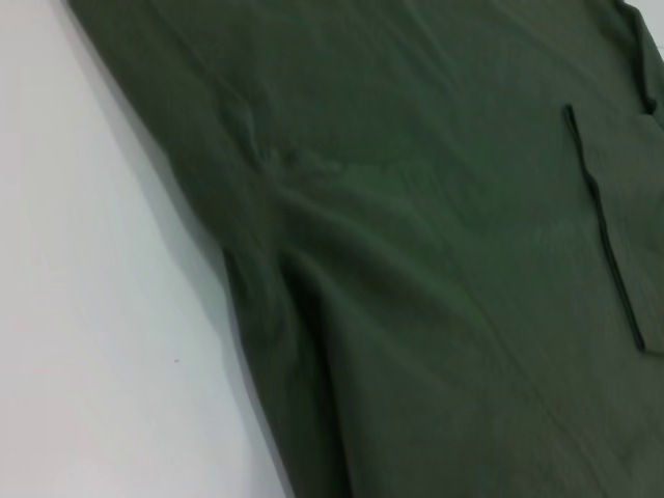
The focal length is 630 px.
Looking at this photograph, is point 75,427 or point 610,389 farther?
point 610,389

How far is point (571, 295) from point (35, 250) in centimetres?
24.9

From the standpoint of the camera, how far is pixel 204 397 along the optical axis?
8.52 inches

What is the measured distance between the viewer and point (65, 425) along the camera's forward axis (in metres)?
0.19

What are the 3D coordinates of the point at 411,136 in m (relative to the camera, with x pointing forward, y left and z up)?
(0.338, -0.046, 0.062)

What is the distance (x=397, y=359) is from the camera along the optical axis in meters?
0.25

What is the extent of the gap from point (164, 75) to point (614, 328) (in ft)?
0.83

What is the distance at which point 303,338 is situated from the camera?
24.2 centimetres

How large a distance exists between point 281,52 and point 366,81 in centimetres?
5.0

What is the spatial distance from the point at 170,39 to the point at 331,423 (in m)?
0.19

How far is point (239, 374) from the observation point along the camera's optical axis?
0.23 metres

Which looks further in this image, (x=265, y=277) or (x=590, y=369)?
(x=590, y=369)

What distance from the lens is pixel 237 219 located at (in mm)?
252

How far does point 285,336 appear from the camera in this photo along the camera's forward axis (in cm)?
23.7

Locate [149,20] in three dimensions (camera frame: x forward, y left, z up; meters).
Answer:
(0.300, 0.082, 0.109)

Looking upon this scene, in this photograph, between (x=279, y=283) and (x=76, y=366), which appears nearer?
(x=76, y=366)

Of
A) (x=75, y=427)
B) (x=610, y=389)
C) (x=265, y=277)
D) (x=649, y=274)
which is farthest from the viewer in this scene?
(x=649, y=274)

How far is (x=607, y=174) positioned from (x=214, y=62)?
0.25 meters

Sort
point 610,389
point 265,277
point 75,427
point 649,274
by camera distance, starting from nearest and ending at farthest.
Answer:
point 75,427
point 265,277
point 610,389
point 649,274

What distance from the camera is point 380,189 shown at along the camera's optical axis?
0.30m

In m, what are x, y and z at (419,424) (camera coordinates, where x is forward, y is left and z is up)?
(0.241, -0.036, -0.065)

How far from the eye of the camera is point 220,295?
240 millimetres

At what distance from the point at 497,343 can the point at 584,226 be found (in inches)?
4.71
